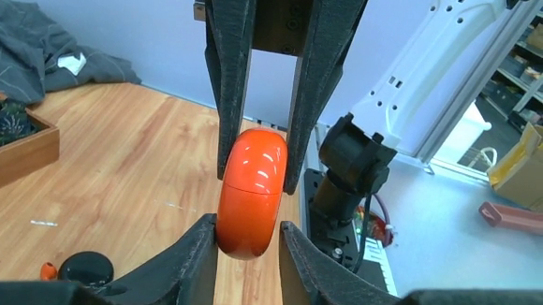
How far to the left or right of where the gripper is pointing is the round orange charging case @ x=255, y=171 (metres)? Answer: right: 0.003 m
